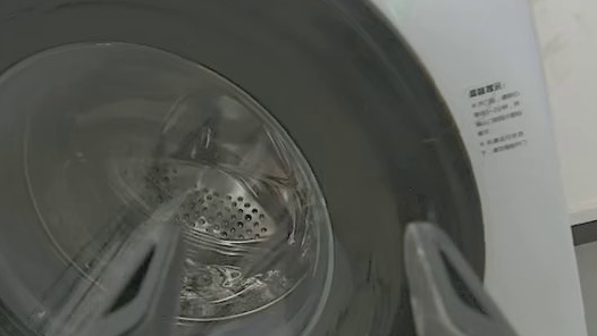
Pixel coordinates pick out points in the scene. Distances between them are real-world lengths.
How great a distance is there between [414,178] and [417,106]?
0.046 meters

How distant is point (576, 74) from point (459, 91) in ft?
2.158

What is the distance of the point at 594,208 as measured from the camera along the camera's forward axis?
989 millimetres

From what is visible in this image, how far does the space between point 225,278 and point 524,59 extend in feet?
0.966

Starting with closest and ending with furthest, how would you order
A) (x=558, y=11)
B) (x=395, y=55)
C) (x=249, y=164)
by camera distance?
(x=395, y=55), (x=249, y=164), (x=558, y=11)

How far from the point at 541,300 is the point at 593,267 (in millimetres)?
649

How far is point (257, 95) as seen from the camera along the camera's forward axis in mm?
349

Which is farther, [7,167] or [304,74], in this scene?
[7,167]

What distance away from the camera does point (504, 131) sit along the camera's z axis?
36.2 cm

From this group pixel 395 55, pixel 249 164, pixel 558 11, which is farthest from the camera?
pixel 558 11

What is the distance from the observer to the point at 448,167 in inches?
12.62

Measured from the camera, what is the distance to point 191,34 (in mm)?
337

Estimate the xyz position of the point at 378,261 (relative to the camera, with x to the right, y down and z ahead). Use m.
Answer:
(0.053, 0.062, 0.369)

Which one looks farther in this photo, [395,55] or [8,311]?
[8,311]

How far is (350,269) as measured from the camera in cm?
38.8

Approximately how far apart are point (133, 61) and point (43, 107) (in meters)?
0.089

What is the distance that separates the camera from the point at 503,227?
1.258ft

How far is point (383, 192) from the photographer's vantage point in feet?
1.134

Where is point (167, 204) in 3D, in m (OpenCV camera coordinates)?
(-0.111, 0.031, 0.471)

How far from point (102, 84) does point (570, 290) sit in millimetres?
364

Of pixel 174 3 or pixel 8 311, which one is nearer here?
pixel 174 3

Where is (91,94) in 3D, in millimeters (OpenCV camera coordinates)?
(-153, -54, 415)

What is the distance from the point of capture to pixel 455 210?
32.9 cm
